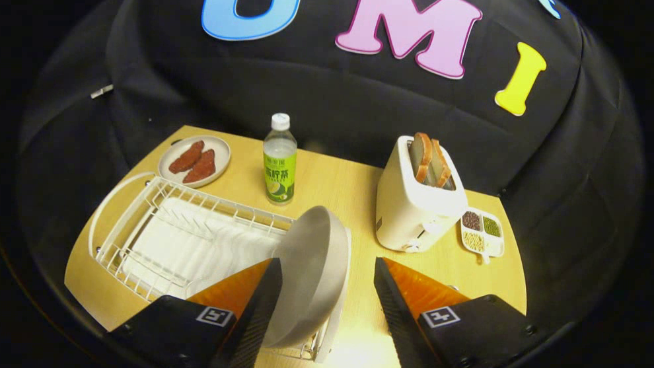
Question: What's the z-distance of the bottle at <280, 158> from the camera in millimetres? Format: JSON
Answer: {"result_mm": 350}

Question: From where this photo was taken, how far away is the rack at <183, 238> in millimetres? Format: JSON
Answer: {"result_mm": 339}

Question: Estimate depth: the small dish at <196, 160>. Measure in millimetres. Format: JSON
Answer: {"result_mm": 472}

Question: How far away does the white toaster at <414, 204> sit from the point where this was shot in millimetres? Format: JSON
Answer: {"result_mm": 304}

